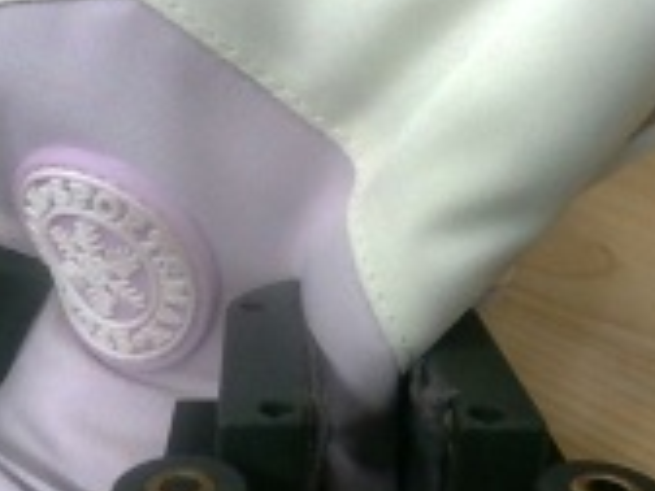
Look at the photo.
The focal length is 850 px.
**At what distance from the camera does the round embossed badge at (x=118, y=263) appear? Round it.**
4 inches.

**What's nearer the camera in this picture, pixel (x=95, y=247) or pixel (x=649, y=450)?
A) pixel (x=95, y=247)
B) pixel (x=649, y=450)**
A

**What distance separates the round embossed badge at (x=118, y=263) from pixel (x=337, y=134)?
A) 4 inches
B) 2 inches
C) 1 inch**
C

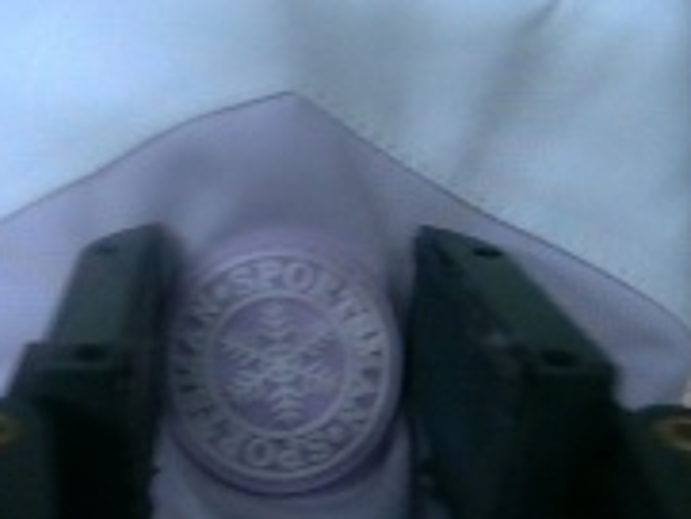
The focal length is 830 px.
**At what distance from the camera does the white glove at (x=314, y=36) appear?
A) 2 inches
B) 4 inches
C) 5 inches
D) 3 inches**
B

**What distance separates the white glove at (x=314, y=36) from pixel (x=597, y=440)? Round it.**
2 inches.

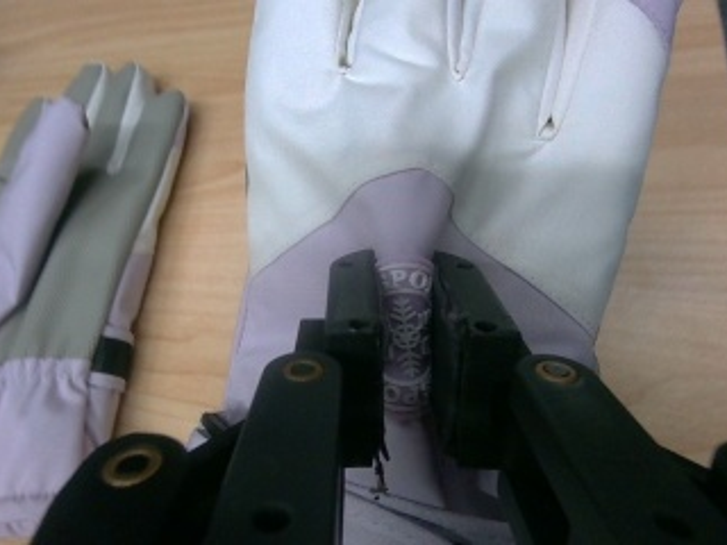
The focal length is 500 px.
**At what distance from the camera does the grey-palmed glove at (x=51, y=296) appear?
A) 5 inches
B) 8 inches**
B

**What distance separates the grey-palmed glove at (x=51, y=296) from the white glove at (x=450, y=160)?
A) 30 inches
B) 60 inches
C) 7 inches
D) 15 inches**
C

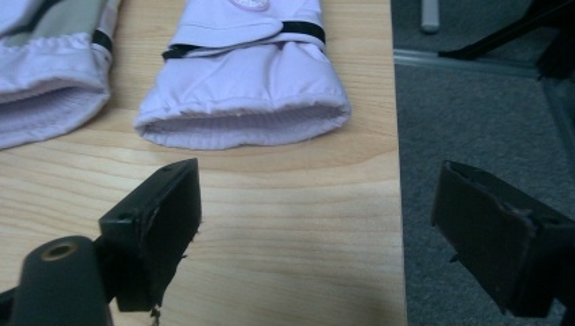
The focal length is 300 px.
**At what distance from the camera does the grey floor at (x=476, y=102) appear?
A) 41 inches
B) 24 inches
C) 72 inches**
A

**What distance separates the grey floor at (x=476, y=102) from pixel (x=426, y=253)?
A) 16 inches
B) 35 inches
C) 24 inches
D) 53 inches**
C

